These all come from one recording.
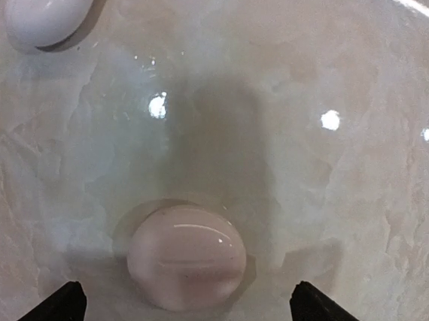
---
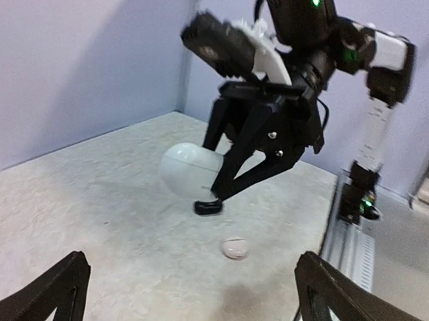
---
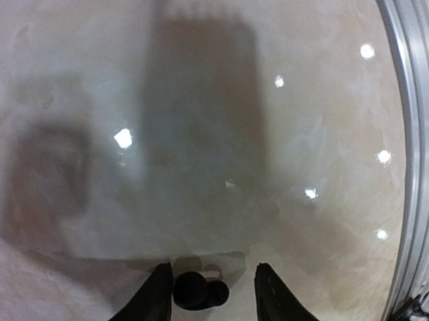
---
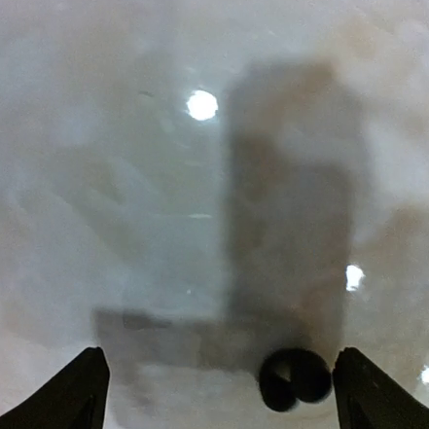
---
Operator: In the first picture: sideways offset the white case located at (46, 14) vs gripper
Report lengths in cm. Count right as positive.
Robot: -5.3
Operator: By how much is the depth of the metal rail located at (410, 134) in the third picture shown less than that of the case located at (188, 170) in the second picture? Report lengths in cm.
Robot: 6.2
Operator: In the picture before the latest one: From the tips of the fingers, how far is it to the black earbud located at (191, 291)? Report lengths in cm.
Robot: 1.3
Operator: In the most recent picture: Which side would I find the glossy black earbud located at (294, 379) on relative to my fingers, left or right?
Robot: right
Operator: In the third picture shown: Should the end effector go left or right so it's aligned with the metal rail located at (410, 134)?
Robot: right
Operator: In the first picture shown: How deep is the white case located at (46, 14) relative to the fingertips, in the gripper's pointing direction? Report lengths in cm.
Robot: 2.9
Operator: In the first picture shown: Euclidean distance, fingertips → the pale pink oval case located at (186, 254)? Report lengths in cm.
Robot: 2.0
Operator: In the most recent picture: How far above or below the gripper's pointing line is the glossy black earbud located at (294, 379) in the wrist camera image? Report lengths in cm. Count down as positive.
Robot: +0.9
